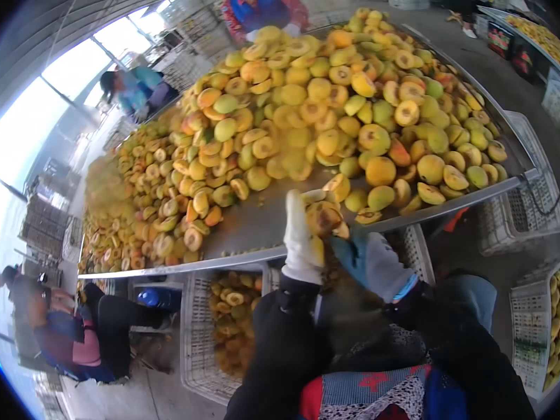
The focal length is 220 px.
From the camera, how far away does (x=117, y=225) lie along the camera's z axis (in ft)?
2.572

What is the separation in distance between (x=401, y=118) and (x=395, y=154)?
9.0cm

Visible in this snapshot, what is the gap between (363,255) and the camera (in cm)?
29.1

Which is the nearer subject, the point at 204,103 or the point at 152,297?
the point at 204,103

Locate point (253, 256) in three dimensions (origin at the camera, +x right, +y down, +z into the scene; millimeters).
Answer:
(-55, 97, 438)

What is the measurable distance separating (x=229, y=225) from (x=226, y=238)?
3.9cm

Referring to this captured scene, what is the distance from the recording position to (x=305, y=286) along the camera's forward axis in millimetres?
309

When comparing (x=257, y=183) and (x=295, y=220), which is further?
(x=257, y=183)

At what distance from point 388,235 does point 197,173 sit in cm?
69.9

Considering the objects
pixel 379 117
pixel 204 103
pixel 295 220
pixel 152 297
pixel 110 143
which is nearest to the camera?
pixel 295 220

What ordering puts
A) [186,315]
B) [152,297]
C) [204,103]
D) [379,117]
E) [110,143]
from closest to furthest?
1. [379,117]
2. [204,103]
3. [186,315]
4. [152,297]
5. [110,143]

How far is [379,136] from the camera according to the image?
38.1 cm

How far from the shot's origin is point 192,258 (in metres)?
0.569

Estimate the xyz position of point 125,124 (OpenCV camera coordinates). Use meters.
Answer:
(-1.518, -0.828, 1.569)

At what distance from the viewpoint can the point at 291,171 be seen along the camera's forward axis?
51.9 centimetres

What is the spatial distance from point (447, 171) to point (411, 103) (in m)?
0.164

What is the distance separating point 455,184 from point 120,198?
1135 mm

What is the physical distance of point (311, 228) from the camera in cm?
32.8

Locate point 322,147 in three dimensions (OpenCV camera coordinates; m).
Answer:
(0.097, -0.143, 0.467)

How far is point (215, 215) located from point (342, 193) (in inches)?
13.58

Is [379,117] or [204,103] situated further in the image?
[204,103]

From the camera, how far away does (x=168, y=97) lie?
1381mm

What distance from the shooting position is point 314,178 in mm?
541
